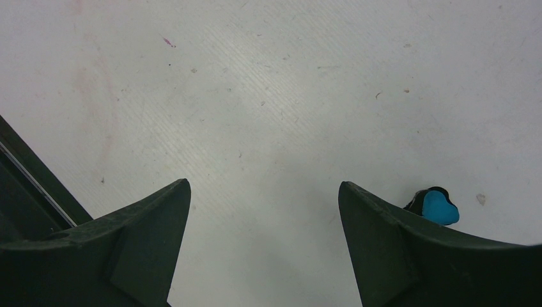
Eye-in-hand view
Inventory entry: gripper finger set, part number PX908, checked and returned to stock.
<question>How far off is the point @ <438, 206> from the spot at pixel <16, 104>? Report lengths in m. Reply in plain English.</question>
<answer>~0.453 meters</answer>
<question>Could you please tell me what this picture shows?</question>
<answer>The picture shows a pale, marked surface seen from above, with two dark gripper fingers at the bottom and a small blue and black object partly hidden by the right finger.</answer>
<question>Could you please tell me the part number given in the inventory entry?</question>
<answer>The part number is PX908.</answer>
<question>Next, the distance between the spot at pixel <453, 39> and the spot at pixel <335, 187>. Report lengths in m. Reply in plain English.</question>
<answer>0.190 meters or so.</answer>
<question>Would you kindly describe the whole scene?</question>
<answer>A pale, whitish surface with scattered specks and smudges, including a small reddish mark, fills most of the view. Two dark gripper fingers reach in from the bottom corners, and a small blue and black object sits beside the right one. A dark edge with a lighter strip runs along the lower left side.</answer>
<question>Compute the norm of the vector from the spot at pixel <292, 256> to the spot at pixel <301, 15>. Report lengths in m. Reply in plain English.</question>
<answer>They're about 0.250 meters apart.</answer>
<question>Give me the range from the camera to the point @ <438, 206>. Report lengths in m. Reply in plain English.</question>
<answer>It's about 0.255 meters away.</answer>
